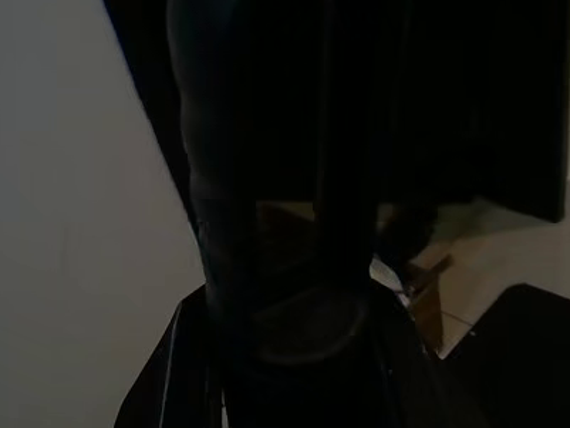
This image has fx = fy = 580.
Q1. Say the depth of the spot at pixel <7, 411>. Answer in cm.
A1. The distance from the camera to the spot at pixel <7, 411> is 49 centimetres.

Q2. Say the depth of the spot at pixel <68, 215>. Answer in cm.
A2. The distance from the camera to the spot at pixel <68, 215> is 48 centimetres.

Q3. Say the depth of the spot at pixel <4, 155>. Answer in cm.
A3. The distance from the camera to the spot at pixel <4, 155> is 43 centimetres.

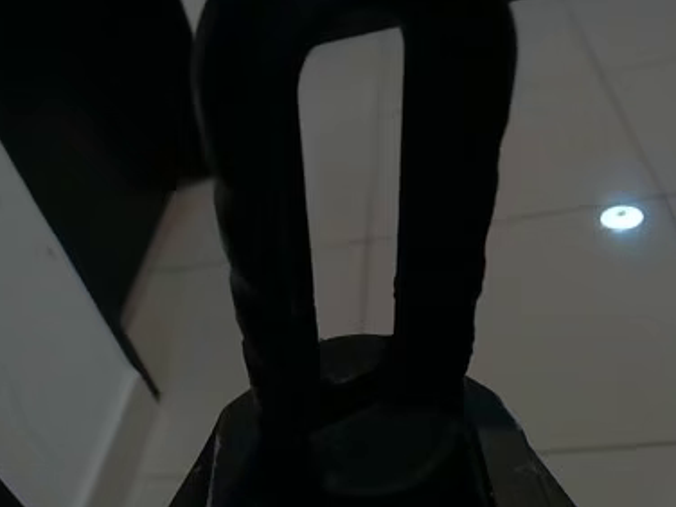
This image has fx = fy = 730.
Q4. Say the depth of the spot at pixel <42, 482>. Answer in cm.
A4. The distance from the camera to the spot at pixel <42, 482> is 83 centimetres.

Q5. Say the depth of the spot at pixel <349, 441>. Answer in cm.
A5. The distance from the camera to the spot at pixel <349, 441> is 8 centimetres.

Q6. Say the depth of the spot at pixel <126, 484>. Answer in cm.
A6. The distance from the camera to the spot at pixel <126, 484> is 98 centimetres.

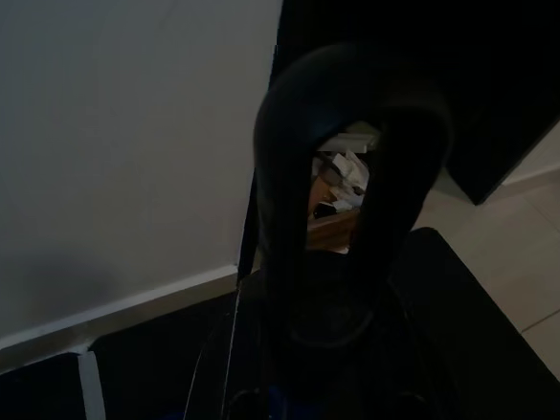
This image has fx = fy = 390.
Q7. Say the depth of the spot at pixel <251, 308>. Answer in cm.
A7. The distance from the camera to the spot at pixel <251, 308> is 8 centimetres.

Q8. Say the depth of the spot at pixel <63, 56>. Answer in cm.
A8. The distance from the camera to the spot at pixel <63, 56> is 35 centimetres.

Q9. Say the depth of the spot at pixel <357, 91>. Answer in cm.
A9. The distance from the camera to the spot at pixel <357, 91> is 5 centimetres.

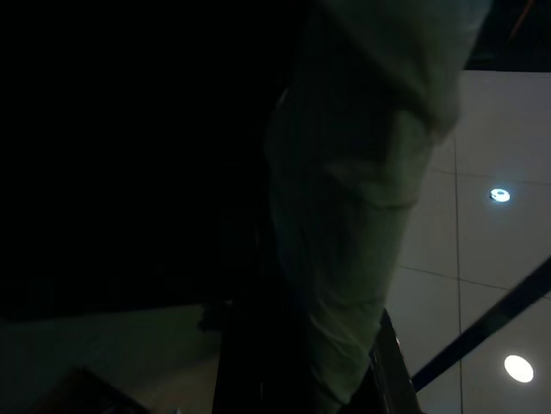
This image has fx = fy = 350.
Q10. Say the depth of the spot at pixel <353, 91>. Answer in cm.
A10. The distance from the camera to the spot at pixel <353, 91> is 6 centimetres.

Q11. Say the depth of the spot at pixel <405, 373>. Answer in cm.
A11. The distance from the camera to the spot at pixel <405, 373> is 7 centimetres.

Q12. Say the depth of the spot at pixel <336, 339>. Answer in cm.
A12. The distance from the camera to the spot at pixel <336, 339> is 6 centimetres.

